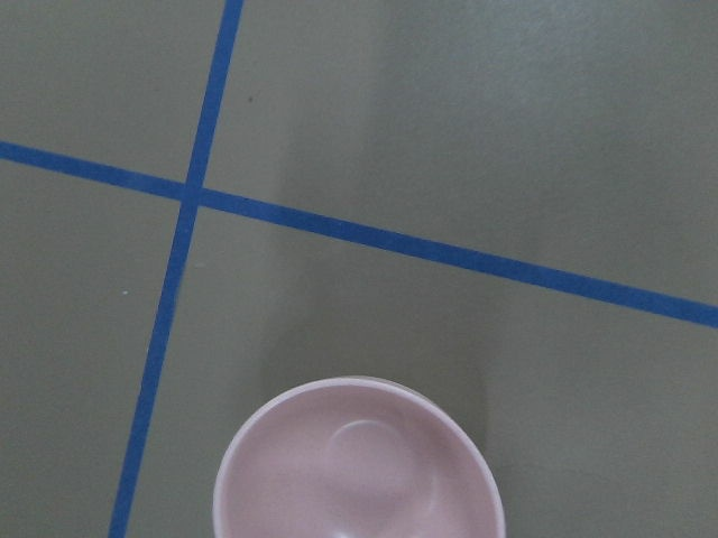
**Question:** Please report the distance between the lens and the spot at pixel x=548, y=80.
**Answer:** 26.4 centimetres.

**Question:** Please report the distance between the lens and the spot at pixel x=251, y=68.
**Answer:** 28.4 centimetres.

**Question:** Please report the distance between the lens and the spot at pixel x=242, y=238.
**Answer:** 28.7 centimetres.

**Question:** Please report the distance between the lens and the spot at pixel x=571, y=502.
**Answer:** 26.7 centimetres.

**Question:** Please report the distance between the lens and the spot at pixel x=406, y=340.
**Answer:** 27.6 centimetres.

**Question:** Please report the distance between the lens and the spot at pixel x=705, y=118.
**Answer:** 25.4 centimetres.

